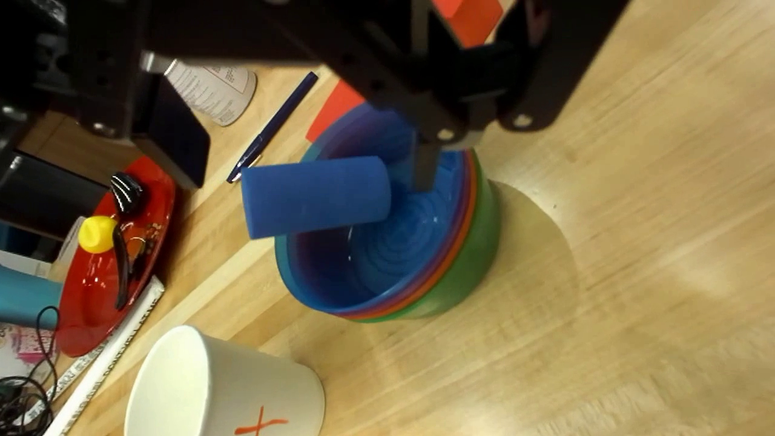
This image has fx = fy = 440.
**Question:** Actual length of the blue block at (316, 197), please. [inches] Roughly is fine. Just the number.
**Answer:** 3

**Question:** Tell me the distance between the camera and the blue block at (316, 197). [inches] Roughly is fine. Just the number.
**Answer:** 9

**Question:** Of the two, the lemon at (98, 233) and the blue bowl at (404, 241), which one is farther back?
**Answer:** lemon

